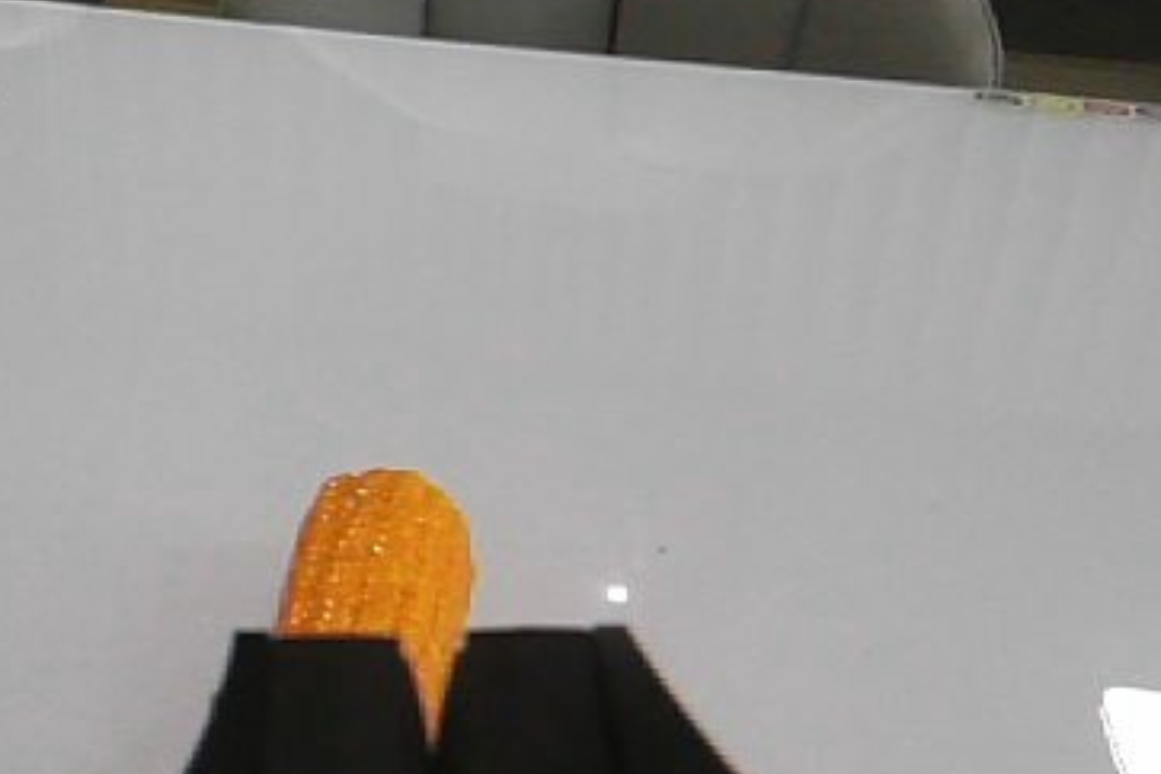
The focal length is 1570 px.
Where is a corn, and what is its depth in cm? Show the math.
Position in the image: (379, 561)
Edge pixels: (292, 567), (465, 614)
Size in pixels = sqrt((465 - 292)^2 + (614 - 567)^2) = 179 px
Actual size: about 4.2 cm
Distance from the camera = focal length * actual size / size in pixels = 1570 * 4.2 / 179 = 36.8 cm
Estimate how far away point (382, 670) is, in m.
0.11
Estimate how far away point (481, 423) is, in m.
0.51
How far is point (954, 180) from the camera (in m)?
0.74
